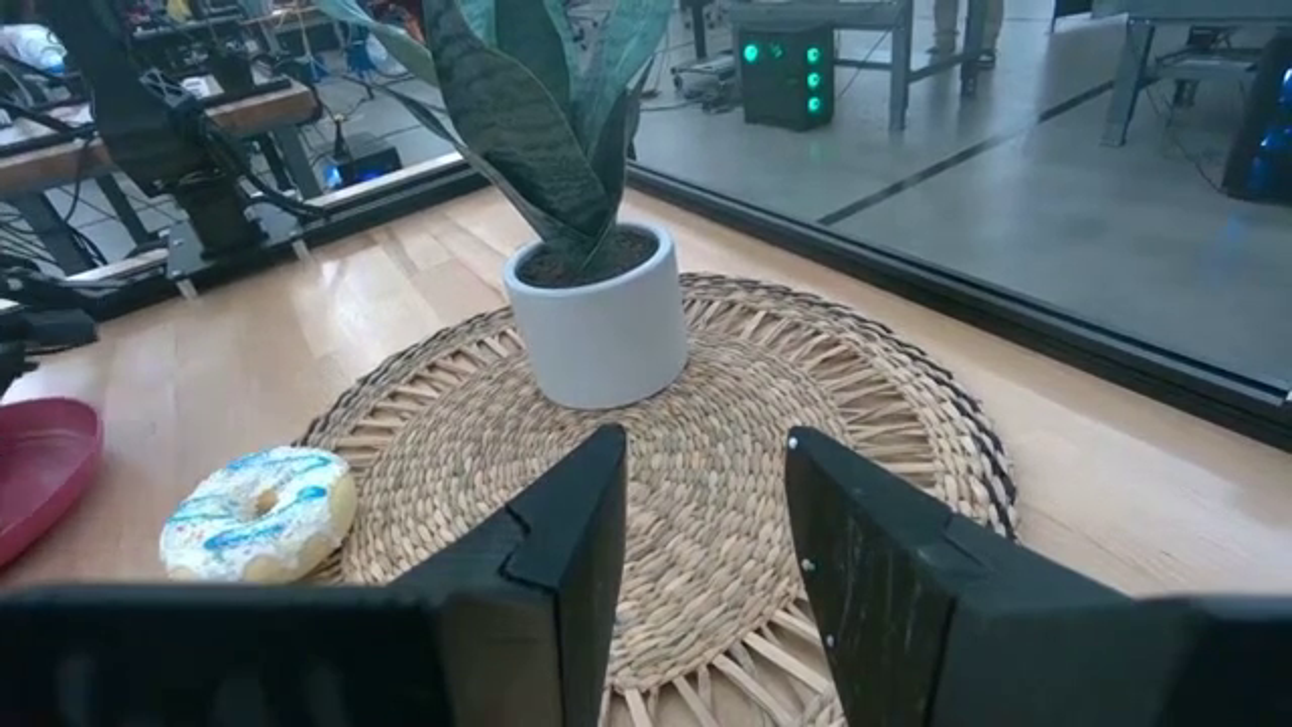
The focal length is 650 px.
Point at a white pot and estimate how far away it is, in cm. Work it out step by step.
Position in the image: (602, 330)
Edges: (522, 336), (682, 302)
Size in the image = sqrt((682 - 522)**2 + (336 - 302)**2) = 164 px
Real size ~ 9.1 cm
Depth = focal length * real size / size in the image = 650 * 9.1 / 164 = 36.1 cm
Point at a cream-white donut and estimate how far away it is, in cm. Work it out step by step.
Position in the image: (257, 526)
Edges: (174, 514), (354, 514)
Size in the image = 354 - 174 = 180 px
Real size ~ 8.0 cm
Depth = focal length * real size / size in the image = 650 * 8.0 / 180 = 28.9 cm
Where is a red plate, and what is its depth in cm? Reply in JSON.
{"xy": [51, 427], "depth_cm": 44.3}
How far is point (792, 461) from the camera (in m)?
0.102
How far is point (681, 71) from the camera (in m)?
3.621
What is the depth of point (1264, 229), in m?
1.749
